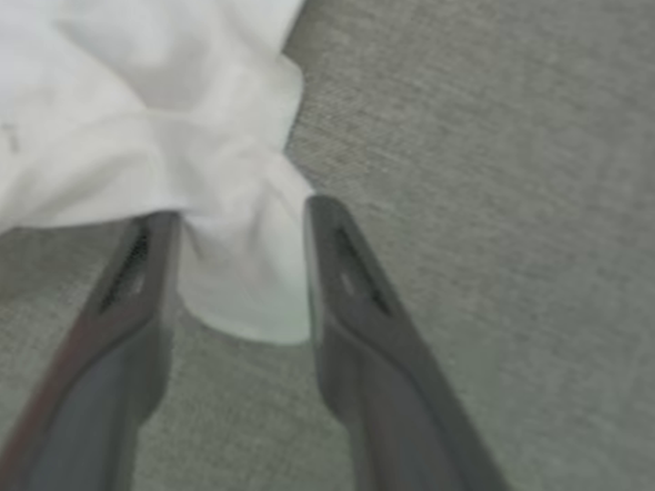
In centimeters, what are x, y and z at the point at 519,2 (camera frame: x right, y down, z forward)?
(4.5, -5.7, 16.0)

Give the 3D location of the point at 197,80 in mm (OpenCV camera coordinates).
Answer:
(-26, -33, 131)

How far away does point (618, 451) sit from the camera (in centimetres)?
15.1

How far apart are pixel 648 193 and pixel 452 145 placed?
45 millimetres

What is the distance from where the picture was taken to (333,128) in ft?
0.486

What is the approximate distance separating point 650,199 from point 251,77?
0.093m

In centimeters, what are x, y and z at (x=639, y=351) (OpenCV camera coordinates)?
(6.5, 2.2, 15.5)

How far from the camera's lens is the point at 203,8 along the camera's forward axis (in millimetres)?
132

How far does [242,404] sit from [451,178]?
6.6 centimetres

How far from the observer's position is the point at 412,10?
15.4cm

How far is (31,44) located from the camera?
121 millimetres

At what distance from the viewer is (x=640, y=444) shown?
0.498ft

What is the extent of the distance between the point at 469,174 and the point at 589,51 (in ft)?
0.140

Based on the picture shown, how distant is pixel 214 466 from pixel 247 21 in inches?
3.56

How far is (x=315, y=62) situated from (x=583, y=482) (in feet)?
0.342

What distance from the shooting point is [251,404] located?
13.6 centimetres

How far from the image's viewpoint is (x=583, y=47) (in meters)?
0.162

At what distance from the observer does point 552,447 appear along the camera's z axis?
0.150 m
